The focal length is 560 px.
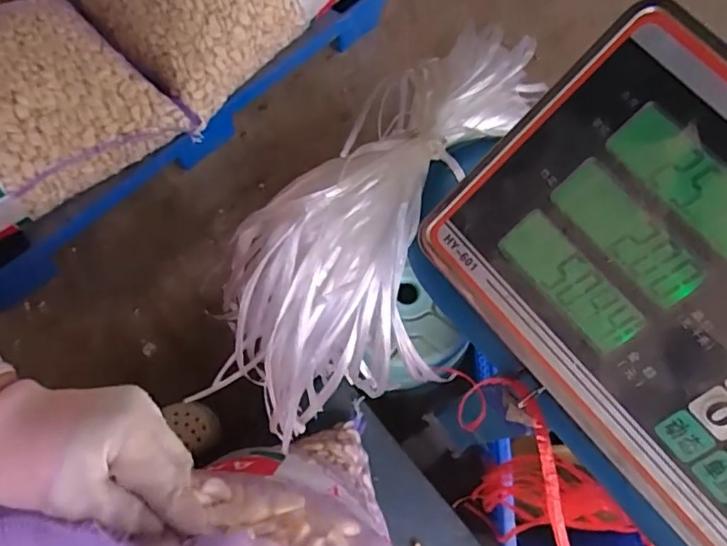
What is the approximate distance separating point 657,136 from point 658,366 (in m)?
0.098

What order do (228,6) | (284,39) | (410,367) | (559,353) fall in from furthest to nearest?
(284,39), (228,6), (410,367), (559,353)

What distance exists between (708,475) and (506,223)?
13.7cm

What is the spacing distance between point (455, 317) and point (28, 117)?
2.912 ft

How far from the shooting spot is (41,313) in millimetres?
1127

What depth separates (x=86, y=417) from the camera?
0.299 m

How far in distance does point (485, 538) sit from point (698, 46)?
983 mm

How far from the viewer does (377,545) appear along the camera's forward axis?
431mm

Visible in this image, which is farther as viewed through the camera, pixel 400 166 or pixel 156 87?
pixel 156 87

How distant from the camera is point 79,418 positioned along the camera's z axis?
298 mm

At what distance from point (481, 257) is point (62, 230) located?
1062mm

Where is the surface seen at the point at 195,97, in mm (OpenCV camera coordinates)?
(-323, -337, 1067)

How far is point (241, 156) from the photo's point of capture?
1.334 m

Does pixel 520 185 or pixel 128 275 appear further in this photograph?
pixel 128 275

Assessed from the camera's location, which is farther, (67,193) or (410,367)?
(67,193)

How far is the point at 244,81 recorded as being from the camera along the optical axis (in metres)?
1.131

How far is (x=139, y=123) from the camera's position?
1.012m

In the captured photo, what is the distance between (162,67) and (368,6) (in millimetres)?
483

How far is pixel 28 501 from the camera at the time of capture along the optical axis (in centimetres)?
29.0

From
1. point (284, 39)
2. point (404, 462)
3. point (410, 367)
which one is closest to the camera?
point (410, 367)

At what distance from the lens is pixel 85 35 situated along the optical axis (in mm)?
1019

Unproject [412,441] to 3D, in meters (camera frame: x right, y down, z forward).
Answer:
(0.087, 0.299, 0.987)

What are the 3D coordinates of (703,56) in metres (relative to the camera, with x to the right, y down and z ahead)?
(0.138, -0.088, 0.225)
